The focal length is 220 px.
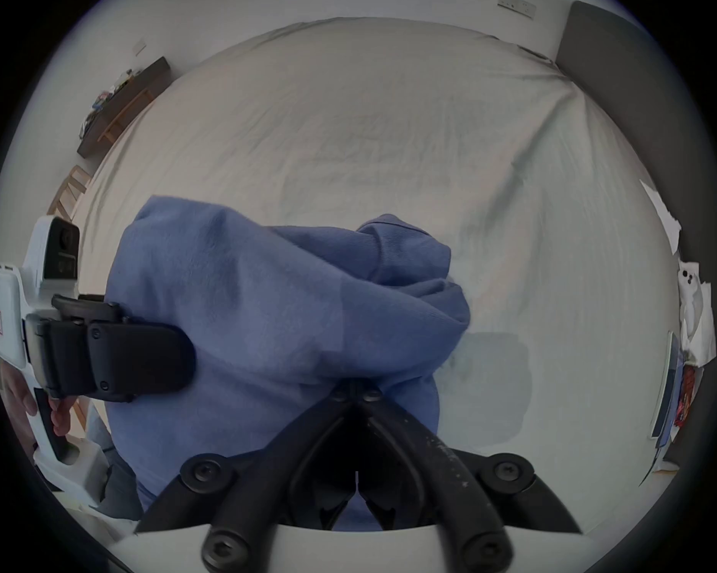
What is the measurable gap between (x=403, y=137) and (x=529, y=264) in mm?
132

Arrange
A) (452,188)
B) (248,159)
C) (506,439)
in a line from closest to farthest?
(506,439), (452,188), (248,159)

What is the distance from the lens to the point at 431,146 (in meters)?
0.14

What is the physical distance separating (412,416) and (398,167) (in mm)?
147

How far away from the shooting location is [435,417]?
0.09 meters

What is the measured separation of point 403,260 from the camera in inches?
4.15

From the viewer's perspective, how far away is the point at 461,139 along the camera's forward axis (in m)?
0.14

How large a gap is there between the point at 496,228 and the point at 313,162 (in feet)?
0.45

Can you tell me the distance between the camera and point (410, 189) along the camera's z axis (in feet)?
0.42

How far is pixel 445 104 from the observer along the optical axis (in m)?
0.16

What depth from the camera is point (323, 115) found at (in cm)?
16.3

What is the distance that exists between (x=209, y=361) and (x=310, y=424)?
0.266ft

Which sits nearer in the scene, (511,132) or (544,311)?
(544,311)

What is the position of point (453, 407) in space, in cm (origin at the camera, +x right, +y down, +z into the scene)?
(4.9, 6.2, 9.4)

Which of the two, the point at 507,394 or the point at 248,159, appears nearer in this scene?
the point at 507,394

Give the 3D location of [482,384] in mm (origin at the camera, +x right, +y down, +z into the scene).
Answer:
(66, 52, 96)

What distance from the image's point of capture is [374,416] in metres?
0.07

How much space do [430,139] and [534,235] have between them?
10.8cm

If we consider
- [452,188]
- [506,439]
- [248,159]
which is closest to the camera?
[506,439]

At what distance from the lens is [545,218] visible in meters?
0.12

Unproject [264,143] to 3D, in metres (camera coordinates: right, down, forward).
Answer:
(-0.086, -0.131, 0.159)

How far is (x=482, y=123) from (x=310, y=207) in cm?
18.4

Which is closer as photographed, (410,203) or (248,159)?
(410,203)
